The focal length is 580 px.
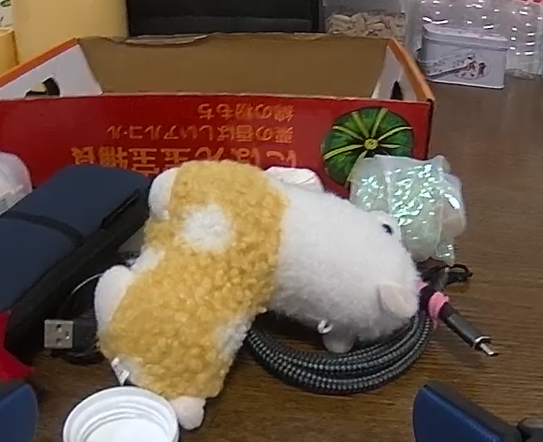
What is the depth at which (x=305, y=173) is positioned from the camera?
371mm

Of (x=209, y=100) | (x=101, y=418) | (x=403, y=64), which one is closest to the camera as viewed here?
(x=101, y=418)

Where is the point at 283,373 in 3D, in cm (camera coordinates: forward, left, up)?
(22.8, -0.5, -6.1)

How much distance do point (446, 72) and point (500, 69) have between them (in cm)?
7.0

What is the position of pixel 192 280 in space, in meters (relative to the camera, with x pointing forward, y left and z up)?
(0.211, 0.029, -0.022)

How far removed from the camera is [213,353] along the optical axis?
20.7 cm

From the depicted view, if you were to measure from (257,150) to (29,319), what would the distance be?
193 mm

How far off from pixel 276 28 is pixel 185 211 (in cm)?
53.8

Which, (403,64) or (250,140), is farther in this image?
(403,64)

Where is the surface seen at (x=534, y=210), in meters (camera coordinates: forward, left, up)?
(0.383, -0.188, 0.009)

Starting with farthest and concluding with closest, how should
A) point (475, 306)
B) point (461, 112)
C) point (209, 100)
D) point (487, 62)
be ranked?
point (487, 62), point (461, 112), point (209, 100), point (475, 306)

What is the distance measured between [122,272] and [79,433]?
2.45 inches

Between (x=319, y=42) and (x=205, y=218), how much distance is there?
383mm

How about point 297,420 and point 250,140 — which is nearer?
point 297,420

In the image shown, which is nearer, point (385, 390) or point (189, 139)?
point (385, 390)

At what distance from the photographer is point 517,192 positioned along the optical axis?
409mm

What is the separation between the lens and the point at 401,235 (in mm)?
276

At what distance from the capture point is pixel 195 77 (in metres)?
0.581

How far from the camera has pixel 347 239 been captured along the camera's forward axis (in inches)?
9.19

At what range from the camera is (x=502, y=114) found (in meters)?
0.579

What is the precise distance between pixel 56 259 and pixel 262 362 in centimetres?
10.4

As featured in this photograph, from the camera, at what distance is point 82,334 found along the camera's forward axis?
0.240m

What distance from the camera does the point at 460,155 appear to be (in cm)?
47.0
